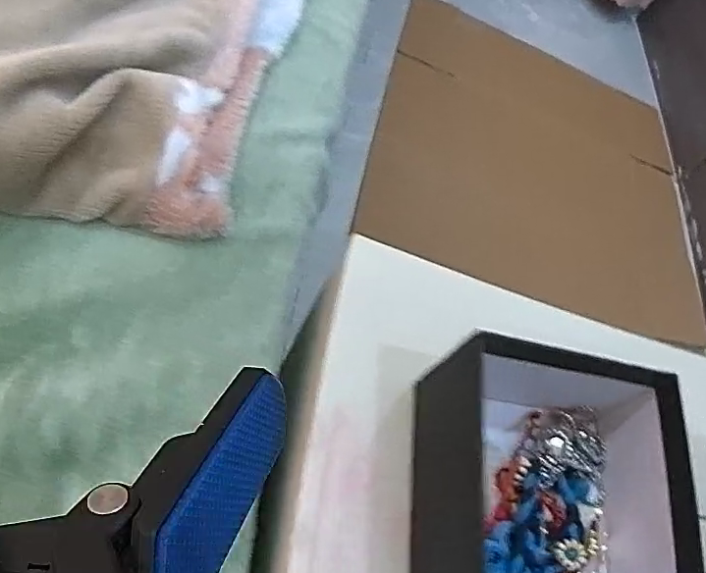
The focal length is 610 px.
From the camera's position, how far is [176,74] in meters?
0.269

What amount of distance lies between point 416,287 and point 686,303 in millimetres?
926

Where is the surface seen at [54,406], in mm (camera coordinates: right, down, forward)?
(-116, 48, 210)

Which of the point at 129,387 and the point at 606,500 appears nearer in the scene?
the point at 129,387

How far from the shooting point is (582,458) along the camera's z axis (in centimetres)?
26.2

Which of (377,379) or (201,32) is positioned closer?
(377,379)

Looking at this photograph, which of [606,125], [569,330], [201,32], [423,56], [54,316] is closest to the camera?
[54,316]

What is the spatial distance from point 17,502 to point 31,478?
1.2 centimetres

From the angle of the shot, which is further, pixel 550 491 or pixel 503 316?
pixel 503 316

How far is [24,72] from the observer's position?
203mm

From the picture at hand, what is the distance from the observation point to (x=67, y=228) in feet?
0.797

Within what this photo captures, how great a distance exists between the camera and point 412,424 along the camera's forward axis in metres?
0.255

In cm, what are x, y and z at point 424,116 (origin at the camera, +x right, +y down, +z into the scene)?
(12.0, -29.5, 101.7)

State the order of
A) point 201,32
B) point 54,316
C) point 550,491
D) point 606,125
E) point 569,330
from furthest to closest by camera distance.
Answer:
point 606,125 → point 569,330 → point 201,32 → point 550,491 → point 54,316

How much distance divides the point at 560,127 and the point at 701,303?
1.501 feet

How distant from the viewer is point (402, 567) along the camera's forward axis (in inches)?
8.78

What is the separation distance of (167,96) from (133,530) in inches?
8.22

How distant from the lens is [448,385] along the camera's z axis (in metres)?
0.228

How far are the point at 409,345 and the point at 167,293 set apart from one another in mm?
110

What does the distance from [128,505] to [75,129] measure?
7.41 inches

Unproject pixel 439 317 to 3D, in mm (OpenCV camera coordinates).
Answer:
(41, 15, 286)

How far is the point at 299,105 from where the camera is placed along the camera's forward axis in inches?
13.19

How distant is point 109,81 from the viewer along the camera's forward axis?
0.762ft
